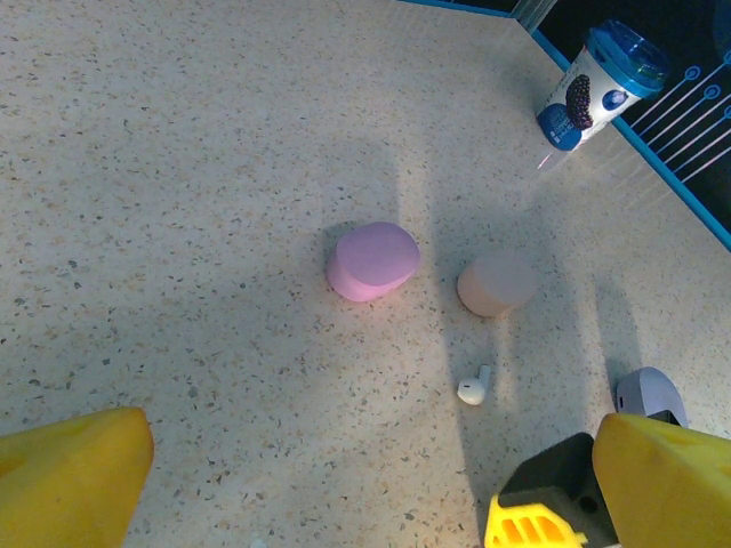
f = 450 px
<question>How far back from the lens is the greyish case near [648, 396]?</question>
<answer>29.6 cm.</answer>
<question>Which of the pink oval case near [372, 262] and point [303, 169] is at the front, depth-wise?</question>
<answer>The pink oval case near [372, 262].</answer>
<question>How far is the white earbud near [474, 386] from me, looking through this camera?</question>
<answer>25.8 cm.</answer>
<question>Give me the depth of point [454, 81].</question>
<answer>48.1 cm.</answer>
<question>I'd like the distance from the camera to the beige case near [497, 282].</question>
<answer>29.3 cm.</answer>
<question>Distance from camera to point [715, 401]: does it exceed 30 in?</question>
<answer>No.</answer>
